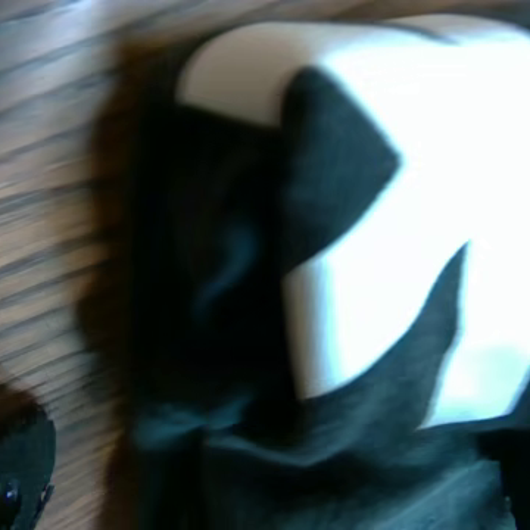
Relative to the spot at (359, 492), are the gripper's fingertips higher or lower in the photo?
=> higher
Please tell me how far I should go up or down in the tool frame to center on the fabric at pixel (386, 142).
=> up: 6.0cm
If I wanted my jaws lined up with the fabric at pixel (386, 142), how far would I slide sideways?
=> right: 1.4cm
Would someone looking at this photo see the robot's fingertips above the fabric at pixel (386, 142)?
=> no
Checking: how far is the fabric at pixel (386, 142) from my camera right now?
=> ~6.1cm
